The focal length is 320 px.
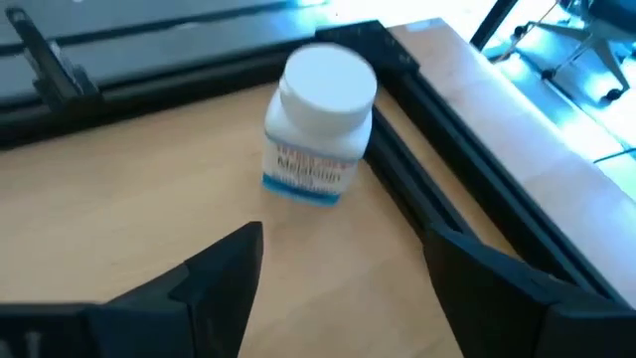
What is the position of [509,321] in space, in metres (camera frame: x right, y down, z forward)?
(0.040, 0.030, 0.067)

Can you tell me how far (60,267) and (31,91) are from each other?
0.326 ft

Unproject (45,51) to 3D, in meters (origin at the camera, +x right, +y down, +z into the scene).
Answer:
(-0.147, -0.069, 0.172)

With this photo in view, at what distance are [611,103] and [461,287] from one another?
8.053 feet

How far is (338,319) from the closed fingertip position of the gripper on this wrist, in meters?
0.08

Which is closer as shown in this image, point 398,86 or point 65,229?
point 65,229

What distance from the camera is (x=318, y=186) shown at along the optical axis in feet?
0.56

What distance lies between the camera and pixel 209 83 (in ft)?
0.70

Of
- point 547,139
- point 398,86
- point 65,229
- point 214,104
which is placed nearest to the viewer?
point 65,229

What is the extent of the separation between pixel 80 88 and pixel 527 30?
2481 mm

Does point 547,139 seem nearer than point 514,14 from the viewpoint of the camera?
Yes

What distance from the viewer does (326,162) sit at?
5.95 inches

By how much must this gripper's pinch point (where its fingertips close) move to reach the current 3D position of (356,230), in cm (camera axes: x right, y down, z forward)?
(1.2, 1.2, 8.4)

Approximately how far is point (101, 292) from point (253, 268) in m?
0.11

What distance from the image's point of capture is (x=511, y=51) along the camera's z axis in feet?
6.24

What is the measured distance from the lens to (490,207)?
0.21 meters

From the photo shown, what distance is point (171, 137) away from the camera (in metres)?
0.20

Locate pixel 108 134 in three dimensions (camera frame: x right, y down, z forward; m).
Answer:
(-0.127, -0.027, 0.193)

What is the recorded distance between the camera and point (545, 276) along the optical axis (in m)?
0.07

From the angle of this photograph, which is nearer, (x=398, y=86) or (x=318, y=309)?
(x=318, y=309)

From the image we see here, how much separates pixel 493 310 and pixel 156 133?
0.20 metres

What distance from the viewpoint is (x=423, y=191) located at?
19.7 cm

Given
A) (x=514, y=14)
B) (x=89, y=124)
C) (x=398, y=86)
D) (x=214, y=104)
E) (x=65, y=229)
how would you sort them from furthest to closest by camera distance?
1. (x=514, y=14)
2. (x=398, y=86)
3. (x=214, y=104)
4. (x=89, y=124)
5. (x=65, y=229)

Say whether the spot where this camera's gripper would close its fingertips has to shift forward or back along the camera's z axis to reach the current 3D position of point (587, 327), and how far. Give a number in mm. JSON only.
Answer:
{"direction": "back", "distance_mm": 59}

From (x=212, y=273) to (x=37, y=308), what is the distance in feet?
0.11

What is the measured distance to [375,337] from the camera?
164 millimetres

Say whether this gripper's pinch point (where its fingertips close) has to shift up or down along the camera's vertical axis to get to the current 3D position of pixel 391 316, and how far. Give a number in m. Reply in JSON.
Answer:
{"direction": "down", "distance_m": 0.054}
